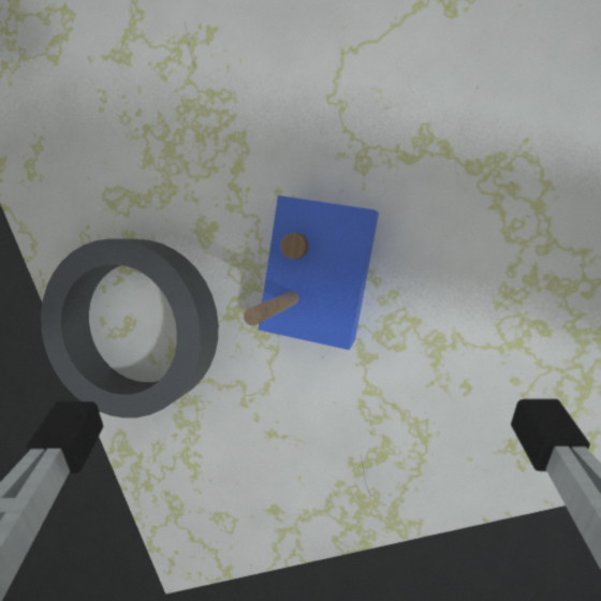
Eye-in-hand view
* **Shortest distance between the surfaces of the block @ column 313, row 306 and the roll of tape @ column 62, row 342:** 3.3 cm
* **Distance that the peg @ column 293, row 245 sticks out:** 0.7 cm
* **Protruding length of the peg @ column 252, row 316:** 6.0 cm
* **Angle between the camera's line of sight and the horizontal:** 74 degrees
